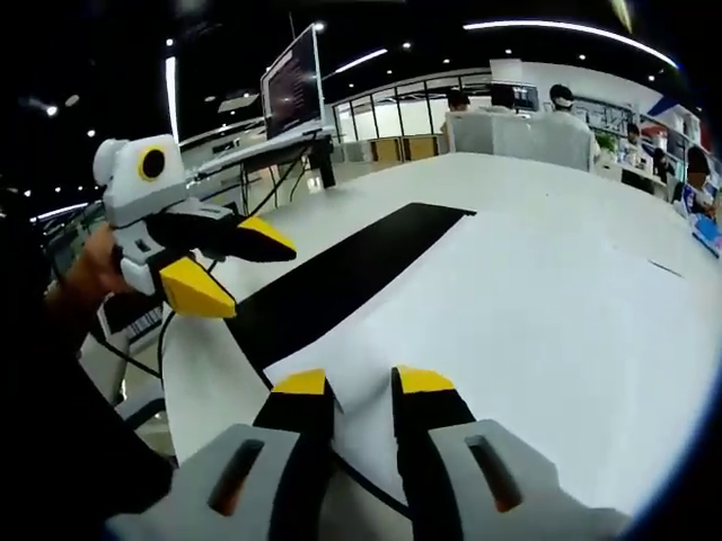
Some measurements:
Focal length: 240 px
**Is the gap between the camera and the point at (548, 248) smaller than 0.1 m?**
No

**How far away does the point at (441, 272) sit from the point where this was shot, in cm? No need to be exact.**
20 cm from the camera.

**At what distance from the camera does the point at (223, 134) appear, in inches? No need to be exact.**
I'd say 168 in.

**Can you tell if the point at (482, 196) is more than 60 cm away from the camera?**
No

